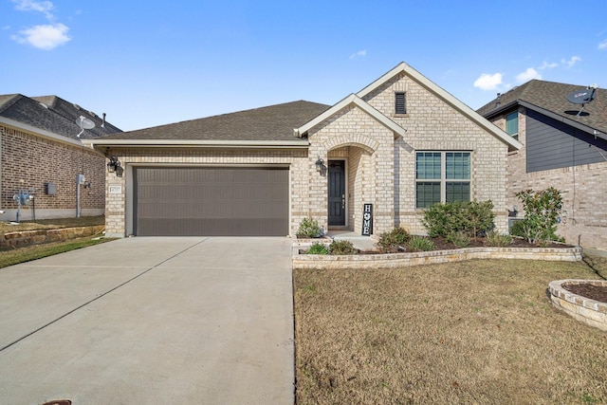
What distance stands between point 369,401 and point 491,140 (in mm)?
10703

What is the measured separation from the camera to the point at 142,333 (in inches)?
123

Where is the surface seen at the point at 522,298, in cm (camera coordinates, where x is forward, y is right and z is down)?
(439, 339, 148)

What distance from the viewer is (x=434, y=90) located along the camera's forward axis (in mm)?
10078

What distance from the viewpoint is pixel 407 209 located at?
32.7ft

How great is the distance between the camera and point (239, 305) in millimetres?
3885

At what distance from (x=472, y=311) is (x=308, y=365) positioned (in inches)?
104

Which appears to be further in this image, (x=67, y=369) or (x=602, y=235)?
(x=602, y=235)

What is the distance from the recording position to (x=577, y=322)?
11.8 feet

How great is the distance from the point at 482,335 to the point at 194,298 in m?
3.74

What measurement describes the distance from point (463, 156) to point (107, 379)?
11111 mm

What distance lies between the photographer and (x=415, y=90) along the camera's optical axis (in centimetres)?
1027

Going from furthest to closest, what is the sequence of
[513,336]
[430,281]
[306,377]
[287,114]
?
[287,114] → [430,281] → [513,336] → [306,377]

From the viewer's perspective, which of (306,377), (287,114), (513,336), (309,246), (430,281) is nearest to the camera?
(306,377)

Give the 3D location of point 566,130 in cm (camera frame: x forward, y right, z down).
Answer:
(1052, 977, -268)

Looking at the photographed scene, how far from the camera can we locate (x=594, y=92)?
33.3ft

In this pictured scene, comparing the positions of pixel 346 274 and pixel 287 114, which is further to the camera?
pixel 287 114

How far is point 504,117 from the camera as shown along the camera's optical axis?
13.7 meters

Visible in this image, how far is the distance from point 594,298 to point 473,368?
2.77m

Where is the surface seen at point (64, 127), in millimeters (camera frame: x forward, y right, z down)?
(13195, -11108, -3489)

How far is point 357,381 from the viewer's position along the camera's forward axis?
233 centimetres

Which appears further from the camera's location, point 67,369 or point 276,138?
point 276,138

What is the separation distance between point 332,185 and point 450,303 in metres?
7.84
